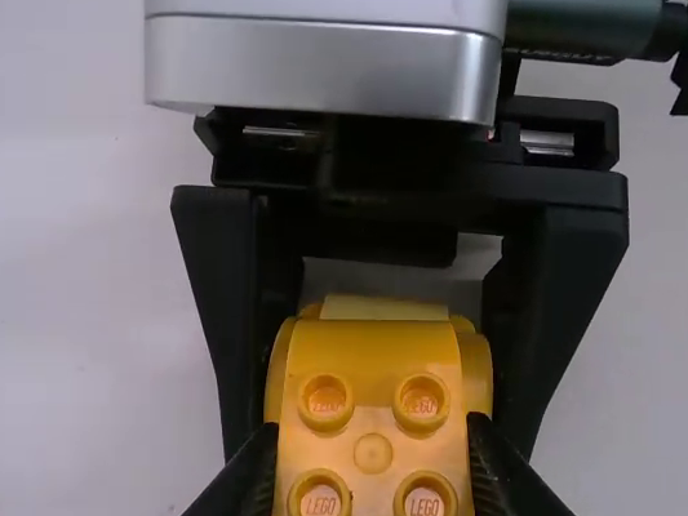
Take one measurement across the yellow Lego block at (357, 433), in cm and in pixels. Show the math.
True size ≈ 3.2 cm
Edges: (280, 433), (465, 433)
Size in the image = 465 − 280 = 185 px
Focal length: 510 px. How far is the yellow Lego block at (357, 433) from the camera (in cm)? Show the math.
Distance from the camera = focal length × true size / size in the image = 510 × 3.2 / 185 = 8.8 cm
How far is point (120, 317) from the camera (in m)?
0.171
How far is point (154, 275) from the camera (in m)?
0.182
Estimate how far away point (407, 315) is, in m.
0.120
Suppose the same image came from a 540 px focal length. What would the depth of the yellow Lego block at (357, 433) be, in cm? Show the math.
Distance from the camera = focal length × true size / size in the image = 540 × 3.2 / 185 = 9.3 cm
